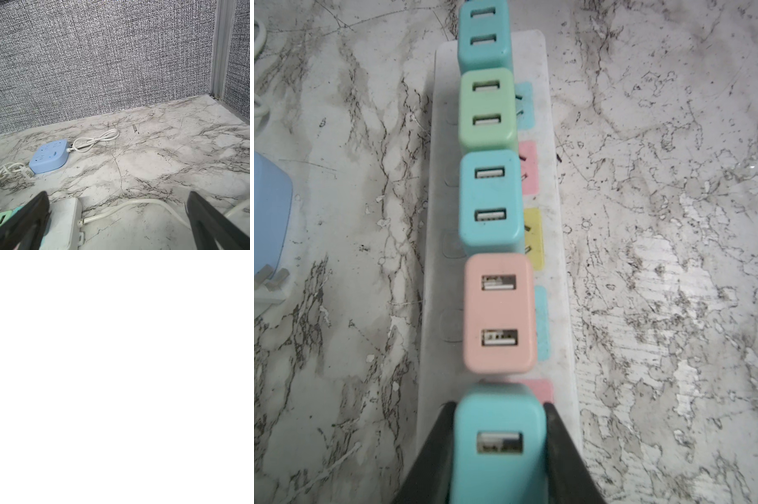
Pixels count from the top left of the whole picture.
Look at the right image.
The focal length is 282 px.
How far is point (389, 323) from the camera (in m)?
0.174
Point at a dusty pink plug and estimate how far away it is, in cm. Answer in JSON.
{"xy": [498, 313], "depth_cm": 9.6}
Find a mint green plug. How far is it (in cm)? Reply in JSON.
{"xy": [486, 107], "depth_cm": 12.2}
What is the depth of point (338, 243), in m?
0.192
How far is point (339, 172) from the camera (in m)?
0.208
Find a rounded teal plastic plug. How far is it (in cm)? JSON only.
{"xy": [498, 440], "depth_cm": 7.6}
